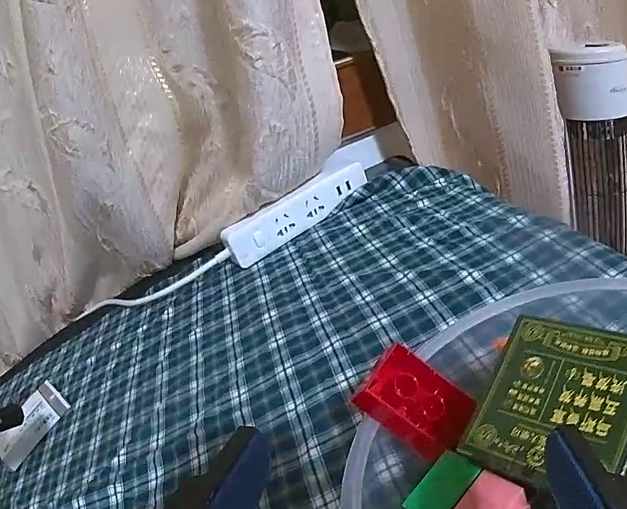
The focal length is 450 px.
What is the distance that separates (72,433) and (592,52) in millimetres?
723

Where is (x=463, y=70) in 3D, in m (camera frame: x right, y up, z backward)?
(0.180, 0.242, -0.517)

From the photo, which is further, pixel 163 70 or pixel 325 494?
pixel 163 70

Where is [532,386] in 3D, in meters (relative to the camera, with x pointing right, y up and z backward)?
(0.082, -0.049, -0.148)

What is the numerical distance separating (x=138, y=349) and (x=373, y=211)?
0.972 ft

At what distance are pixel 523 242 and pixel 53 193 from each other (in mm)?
547

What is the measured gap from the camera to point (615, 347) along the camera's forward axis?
135 mm

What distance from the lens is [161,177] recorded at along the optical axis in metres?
0.51

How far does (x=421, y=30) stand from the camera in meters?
0.53

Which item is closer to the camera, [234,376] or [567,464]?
[567,464]

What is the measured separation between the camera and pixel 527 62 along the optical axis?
443mm

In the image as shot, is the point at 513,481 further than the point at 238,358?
No

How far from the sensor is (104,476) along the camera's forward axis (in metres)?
0.28

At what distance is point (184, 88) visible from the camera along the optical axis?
517 millimetres

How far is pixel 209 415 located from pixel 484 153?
0.48 meters

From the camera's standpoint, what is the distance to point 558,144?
1.593 feet

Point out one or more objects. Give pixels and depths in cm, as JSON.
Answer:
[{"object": "red brick", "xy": [414, 403], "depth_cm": 18.9}, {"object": "green box", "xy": [566, 392], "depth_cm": 13.7}, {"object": "tower fan", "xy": [599, 150], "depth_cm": 51.2}]

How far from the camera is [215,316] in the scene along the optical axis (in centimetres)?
42.9
